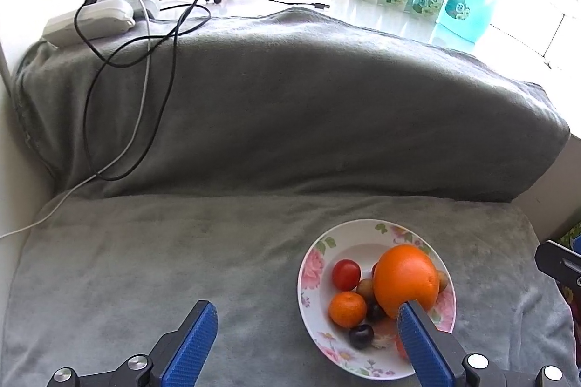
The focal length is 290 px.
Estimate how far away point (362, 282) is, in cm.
29.2
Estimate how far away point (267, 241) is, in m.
0.33
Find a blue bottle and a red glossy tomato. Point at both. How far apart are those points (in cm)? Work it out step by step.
Blue bottle: pixel (467, 11), depth ≈ 40.9 cm
Red glossy tomato: pixel (345, 274), depth ≈ 28.9 cm
Offset across the image ≈ 59.4 cm
Depth offset = 40.9 - 28.9 = 12.0 cm
Total distance = sqrt(offset across the image^2 + depth offset^2) = sqrt(59.4^2 + 12.0^2) = 60.6 cm
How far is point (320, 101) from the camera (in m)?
0.28
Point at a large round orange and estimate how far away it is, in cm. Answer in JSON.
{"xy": [405, 276], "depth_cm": 24.0}
